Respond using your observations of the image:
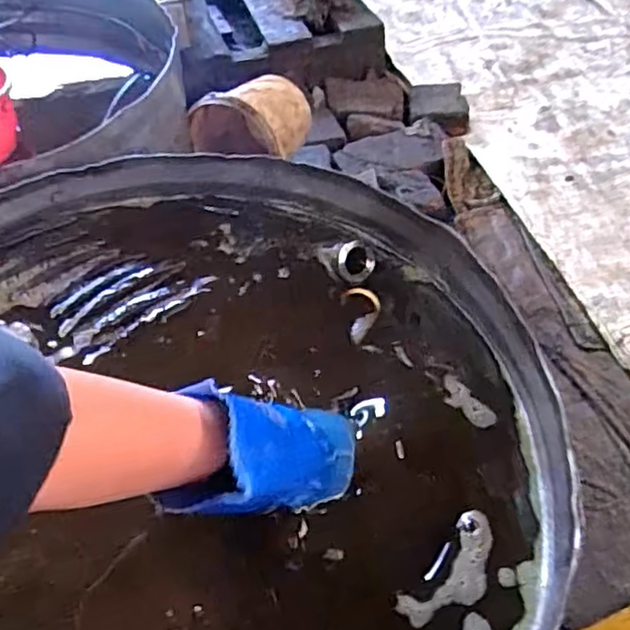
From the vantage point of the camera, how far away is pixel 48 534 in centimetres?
42.6

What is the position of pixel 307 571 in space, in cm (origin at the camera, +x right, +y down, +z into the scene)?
(-0.5, 16.3, 40.6)

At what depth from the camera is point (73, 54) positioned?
90.5 centimetres

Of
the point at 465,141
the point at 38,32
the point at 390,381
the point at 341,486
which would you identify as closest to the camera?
the point at 341,486

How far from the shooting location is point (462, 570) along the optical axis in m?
0.41

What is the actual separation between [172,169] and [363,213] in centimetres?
17.7

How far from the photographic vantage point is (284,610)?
1.294 ft

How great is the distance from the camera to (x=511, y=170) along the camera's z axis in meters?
1.04

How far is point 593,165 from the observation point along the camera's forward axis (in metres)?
1.08

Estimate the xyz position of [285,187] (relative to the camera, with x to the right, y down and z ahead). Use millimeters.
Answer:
(-27, -115, 578)

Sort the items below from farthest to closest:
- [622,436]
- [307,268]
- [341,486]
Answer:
[622,436] → [307,268] → [341,486]

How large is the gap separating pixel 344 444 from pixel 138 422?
18.1 centimetres

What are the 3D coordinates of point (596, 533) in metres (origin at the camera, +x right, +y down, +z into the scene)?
(0.318, 0.246, 0.719)

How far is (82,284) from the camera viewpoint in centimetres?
54.0

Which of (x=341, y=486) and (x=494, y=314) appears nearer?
(x=341, y=486)

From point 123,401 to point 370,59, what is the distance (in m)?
0.94

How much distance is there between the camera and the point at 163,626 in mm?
392

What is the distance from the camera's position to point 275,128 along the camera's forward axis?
86.8 cm

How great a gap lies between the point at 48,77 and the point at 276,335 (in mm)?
665

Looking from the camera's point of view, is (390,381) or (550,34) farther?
(550,34)

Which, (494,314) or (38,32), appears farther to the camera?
(38,32)

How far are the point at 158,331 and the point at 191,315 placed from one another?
0.03m

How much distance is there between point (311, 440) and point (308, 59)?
2.849 feet
